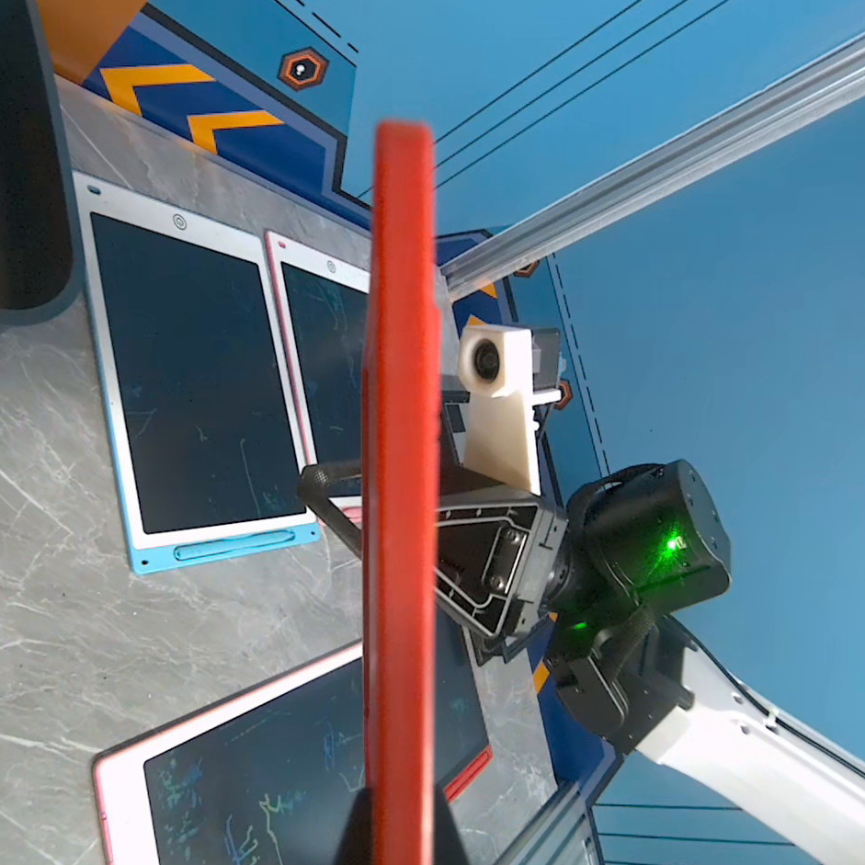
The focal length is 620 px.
After rotating the frame by 180°, which direction from the red strip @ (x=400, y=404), right or left, would you look to find the writing tablet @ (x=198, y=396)?
right
If you ran a tape measure from the lens to each object, which of the writing tablet or the red strip would give the smaller reading?
the red strip
Someone behind the camera has a finger on the red strip. Should I tell them to slide it left or right to reach the writing tablet?
left
If you ran a tape measure from the lens to each object, which of the red strip or the writing tablet would give the smaller reading?
the red strip
